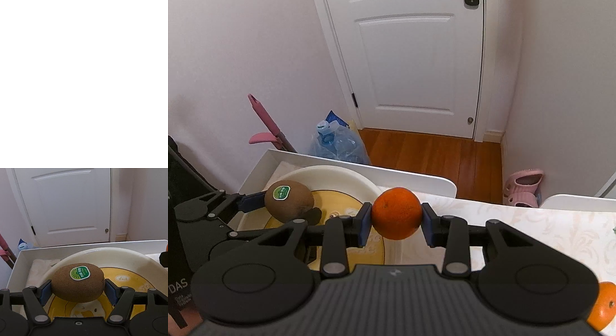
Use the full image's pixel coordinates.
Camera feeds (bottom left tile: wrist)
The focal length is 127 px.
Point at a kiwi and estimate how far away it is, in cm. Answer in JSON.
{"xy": [78, 282], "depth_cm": 12.2}
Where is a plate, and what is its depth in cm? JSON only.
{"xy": [157, 264], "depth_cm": 15.7}
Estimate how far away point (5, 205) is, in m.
0.784
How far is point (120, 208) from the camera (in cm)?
104.6
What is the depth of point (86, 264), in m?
0.141
